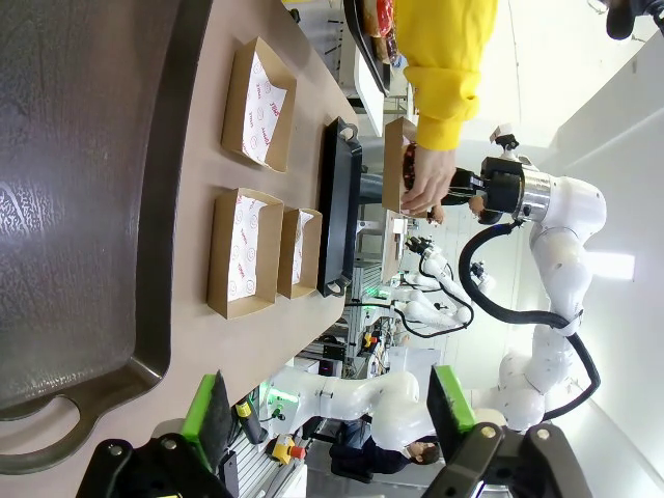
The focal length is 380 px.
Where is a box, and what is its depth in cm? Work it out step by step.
Location: (271, 217)
Endpoints: (239, 315), (250, 190)
Size in the image = sqrt((250 - 239)**2 + (315 - 190)**2) = 125 px
Physical size ~ 15.5 cm
Distance from the camera = focal length * physical size / size in the image = 380 * 15.5 / 125 = 47.1 cm
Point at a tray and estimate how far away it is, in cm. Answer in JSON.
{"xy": [95, 111], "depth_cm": 21.8}
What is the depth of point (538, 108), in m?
3.695
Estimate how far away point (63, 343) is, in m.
0.209
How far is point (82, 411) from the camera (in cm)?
20.7
